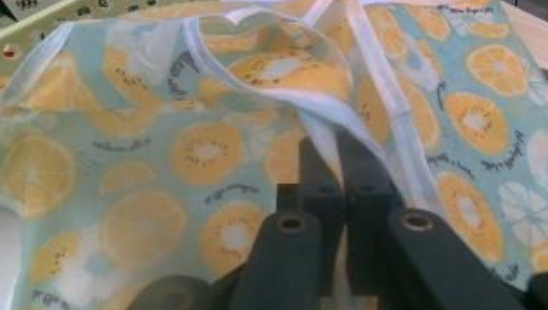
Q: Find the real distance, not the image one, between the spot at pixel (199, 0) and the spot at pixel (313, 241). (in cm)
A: 27.2 centimetres
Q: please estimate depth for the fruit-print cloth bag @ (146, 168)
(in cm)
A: 18.6 centimetres
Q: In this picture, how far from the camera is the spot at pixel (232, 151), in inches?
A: 7.1 inches
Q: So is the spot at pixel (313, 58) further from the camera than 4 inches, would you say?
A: yep
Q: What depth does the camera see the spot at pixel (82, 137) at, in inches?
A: 7.3 inches
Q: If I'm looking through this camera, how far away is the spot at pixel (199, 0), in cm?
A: 29.3 centimetres
